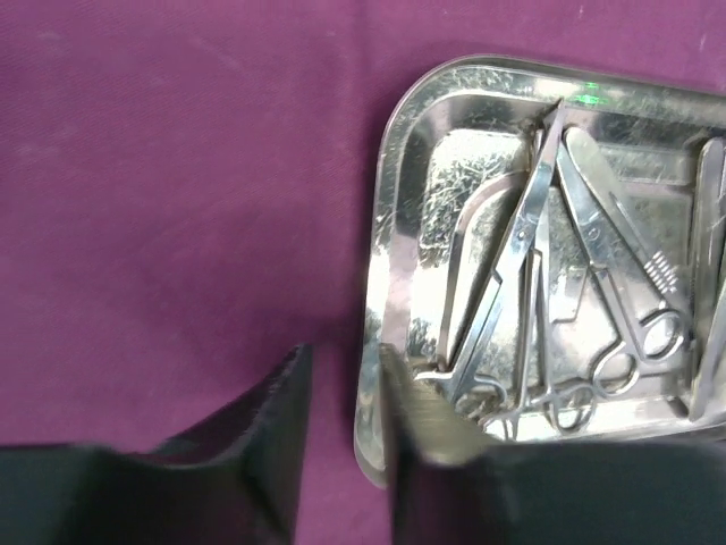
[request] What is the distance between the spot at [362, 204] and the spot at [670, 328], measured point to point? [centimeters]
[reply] 16.4 centimeters.
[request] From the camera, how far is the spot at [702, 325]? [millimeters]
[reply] 211 millimeters.
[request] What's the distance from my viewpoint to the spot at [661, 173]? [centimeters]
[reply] 17.7 centimeters.
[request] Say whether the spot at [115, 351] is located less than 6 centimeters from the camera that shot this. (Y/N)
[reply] N.
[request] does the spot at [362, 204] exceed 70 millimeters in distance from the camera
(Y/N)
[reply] Y.
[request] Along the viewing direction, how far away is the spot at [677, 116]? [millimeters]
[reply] 170 millimeters.
